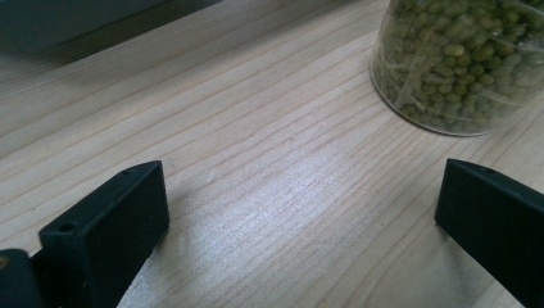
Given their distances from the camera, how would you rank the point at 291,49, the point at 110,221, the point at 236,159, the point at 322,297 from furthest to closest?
1. the point at 291,49
2. the point at 236,159
3. the point at 322,297
4. the point at 110,221

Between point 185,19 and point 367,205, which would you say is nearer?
point 367,205

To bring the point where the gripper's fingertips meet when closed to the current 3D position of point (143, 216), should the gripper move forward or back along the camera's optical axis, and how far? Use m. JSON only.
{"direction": "back", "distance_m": 0.039}

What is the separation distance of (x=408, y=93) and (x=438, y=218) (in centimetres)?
5.1

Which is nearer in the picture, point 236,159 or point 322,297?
point 322,297

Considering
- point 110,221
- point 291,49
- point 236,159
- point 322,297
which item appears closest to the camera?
point 110,221

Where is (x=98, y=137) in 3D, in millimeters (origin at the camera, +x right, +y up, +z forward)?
(-77, 7, 122)

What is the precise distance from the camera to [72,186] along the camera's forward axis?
11.2cm

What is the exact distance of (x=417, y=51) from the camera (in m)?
0.103

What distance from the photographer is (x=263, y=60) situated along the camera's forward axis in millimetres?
142

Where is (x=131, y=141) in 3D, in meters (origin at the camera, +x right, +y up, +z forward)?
(-0.061, 0.006, 0.121)

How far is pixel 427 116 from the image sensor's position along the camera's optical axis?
117 millimetres

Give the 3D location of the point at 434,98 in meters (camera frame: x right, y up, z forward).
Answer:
(0.064, 0.022, 0.109)

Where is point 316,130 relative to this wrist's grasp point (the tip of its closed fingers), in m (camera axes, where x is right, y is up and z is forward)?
(0.010, 0.018, 0.010)

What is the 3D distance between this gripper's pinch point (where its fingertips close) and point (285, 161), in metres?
0.007

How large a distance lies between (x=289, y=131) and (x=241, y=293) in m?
0.067

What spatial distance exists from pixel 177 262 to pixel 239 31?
0.119 metres

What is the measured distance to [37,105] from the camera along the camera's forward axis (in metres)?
0.130

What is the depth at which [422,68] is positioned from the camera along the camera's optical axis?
104 mm

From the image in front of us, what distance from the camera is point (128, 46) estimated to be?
14.6 centimetres

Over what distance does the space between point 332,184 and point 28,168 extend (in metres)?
0.127

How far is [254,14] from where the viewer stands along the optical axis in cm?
15.7

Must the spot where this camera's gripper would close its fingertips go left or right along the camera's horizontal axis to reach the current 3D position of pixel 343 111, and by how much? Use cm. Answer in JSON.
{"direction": "right", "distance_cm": 2.3}

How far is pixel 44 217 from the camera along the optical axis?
10.6 cm

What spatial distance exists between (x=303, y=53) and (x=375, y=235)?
9.5 centimetres
